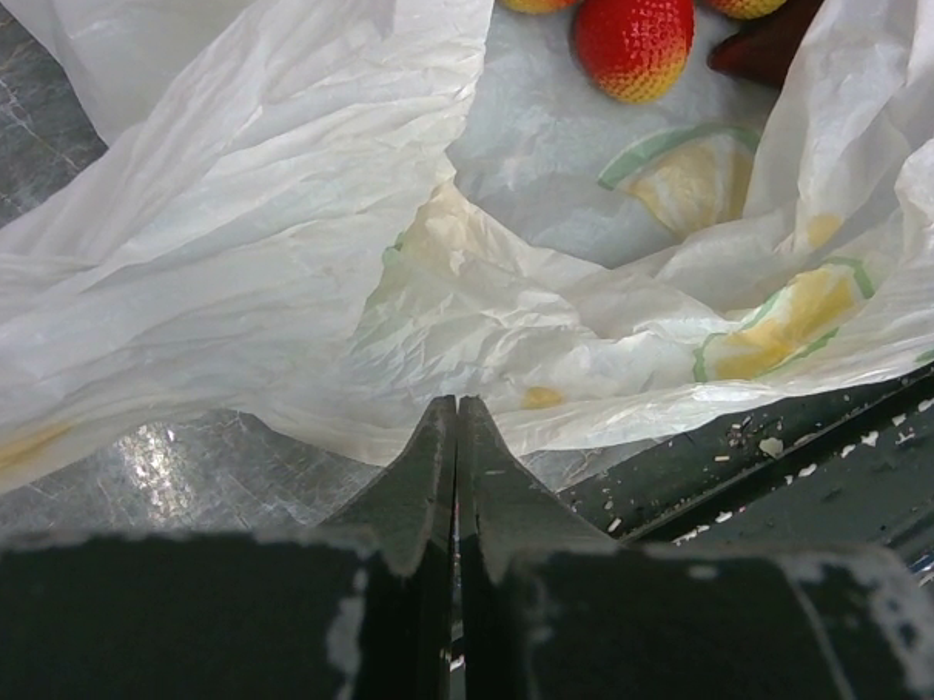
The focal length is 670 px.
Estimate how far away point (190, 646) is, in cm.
3.1
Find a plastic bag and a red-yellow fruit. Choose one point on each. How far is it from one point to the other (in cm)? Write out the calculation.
Plastic bag: at (199, 287), depth ≈ 13.9 cm
Red-yellow fruit: at (635, 14), depth ≈ 19.9 cm
Gap across the image ≈ 13.6 cm
Depth gap = 19.9 − 13.9 = 6.0 cm
Total distance = √(gap across the image² + depth gap²) = √(13.6² + 6.0²) = 14.9 cm
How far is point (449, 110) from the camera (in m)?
0.143
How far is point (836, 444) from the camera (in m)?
0.264
